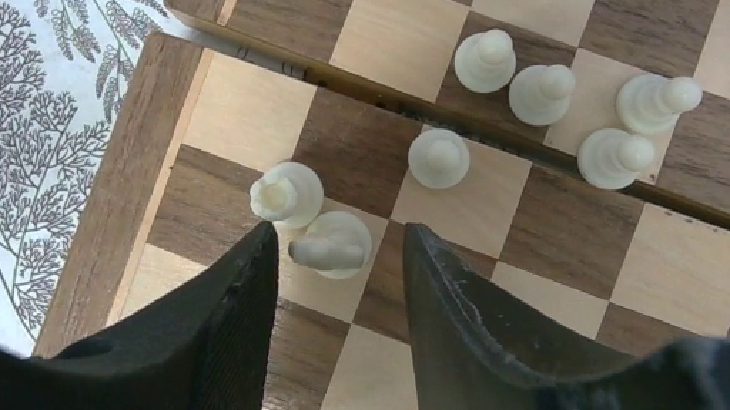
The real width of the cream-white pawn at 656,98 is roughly 1.4 cm.
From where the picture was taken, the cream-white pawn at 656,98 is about 14.7 cm away.
